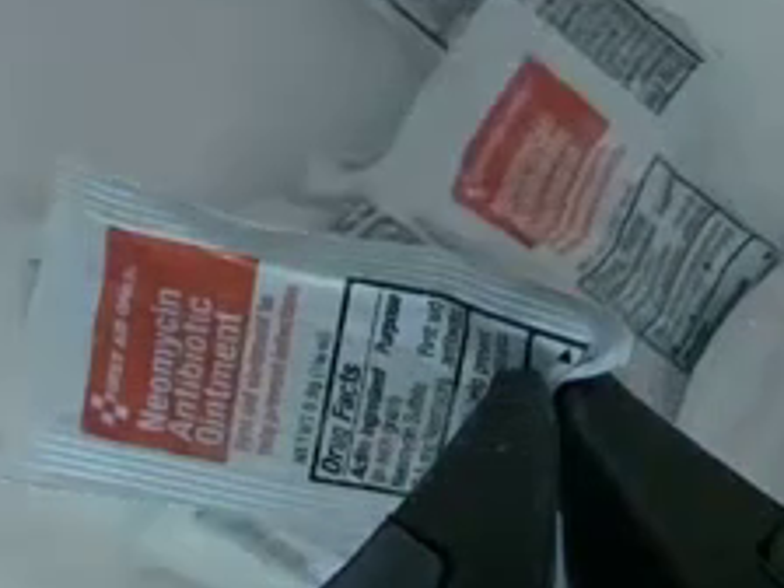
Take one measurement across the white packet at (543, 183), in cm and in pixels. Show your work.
Actual span ≈ 5.4 cm
Opposite edges: (418, 97), (726, 309)
Span in pixels = √((726 - 418)² + (309 - 97)²) = 374 px
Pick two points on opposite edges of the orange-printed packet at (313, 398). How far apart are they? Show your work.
Actual span ≈ 3.6 cm
Opposite edges: (290, 509), (348, 238)
Span in pixels = √((348 - 290)² + (509 - 238)²) = 277 px
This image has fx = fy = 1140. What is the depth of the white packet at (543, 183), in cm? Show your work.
Distance from the camera = focal length · actual span / span in pixels = 1140 · 5.4 / 374 = 16.5 cm
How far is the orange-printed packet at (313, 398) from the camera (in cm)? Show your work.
Distance from the camera = focal length · actual span / span in pixels = 1140 · 3.6 / 277 = 14.8 cm
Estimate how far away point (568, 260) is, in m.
0.157
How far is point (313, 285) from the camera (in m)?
0.141
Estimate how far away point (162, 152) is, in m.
0.156
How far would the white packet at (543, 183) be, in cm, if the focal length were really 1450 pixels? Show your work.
Distance from the camera = focal length · actual span / span in pixels = 1450 · 5.4 / 374 = 20.9 cm
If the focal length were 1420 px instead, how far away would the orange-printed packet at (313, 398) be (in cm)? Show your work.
Distance from the camera = focal length · actual span / span in pixels = 1420 · 3.6 / 277 = 18.5 cm
